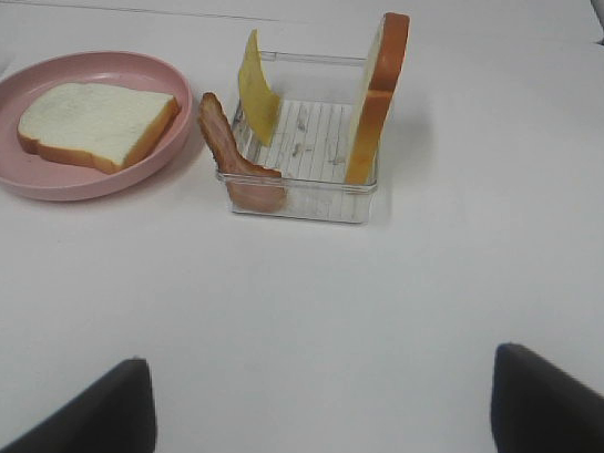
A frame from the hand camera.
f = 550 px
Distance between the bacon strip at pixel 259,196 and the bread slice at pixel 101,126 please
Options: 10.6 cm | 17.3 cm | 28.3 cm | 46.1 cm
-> 17.3 cm
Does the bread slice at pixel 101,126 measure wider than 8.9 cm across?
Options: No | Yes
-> Yes
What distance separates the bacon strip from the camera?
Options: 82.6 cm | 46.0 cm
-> 46.0 cm
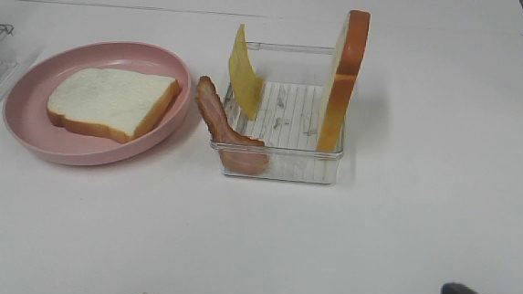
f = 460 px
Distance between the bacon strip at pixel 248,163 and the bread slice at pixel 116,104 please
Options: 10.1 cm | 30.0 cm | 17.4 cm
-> 17.4 cm
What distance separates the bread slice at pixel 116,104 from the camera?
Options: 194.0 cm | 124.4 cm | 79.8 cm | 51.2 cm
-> 51.2 cm
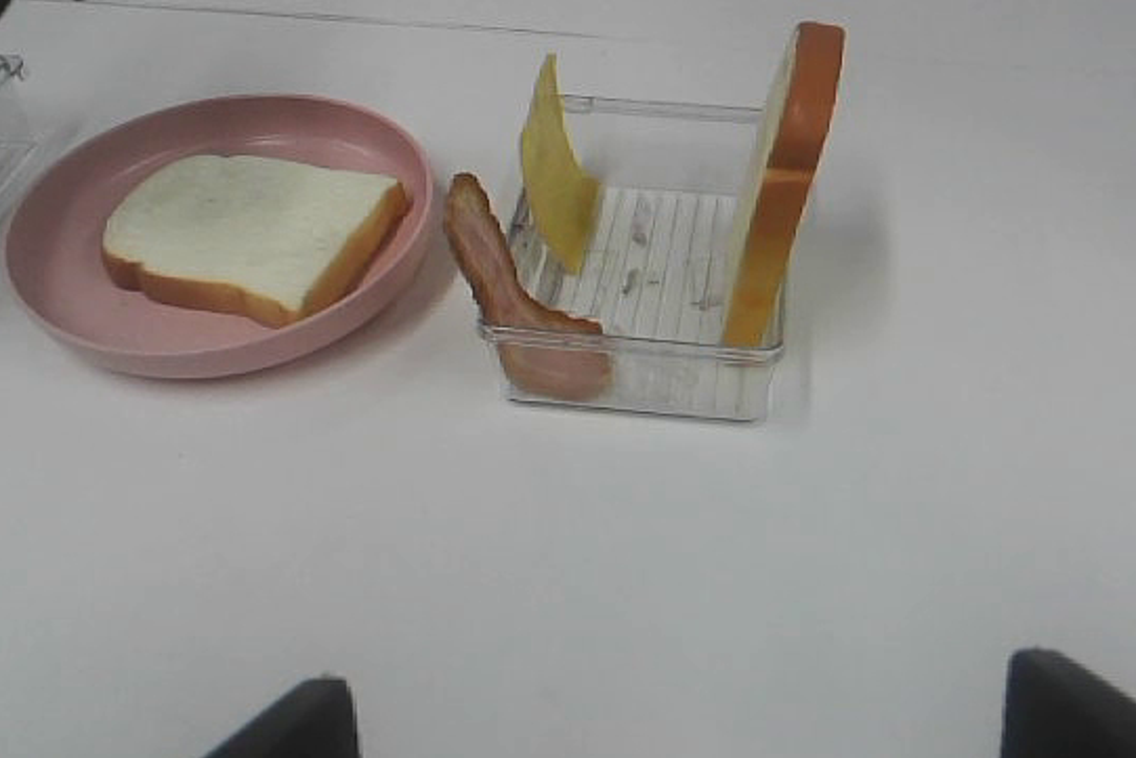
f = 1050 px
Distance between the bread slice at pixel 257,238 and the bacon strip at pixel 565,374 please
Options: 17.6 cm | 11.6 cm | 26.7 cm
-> 17.6 cm
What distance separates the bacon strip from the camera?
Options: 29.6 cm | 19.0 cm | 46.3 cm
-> 46.3 cm
